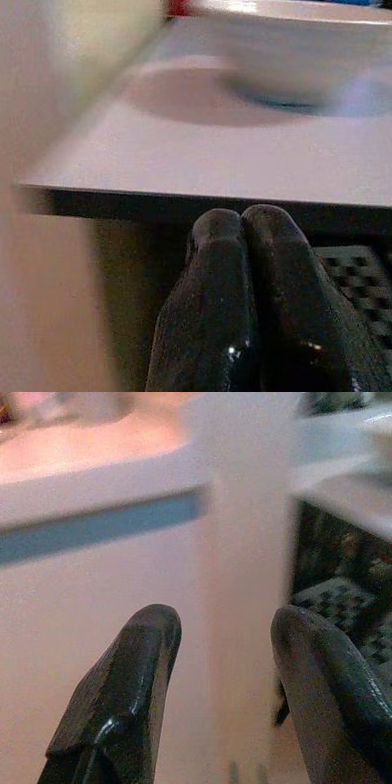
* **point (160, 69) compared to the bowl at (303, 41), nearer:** the bowl at (303, 41)
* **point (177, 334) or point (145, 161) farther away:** point (145, 161)
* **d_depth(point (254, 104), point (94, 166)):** 99mm
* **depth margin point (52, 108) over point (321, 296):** 282mm
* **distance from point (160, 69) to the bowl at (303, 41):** 190mm
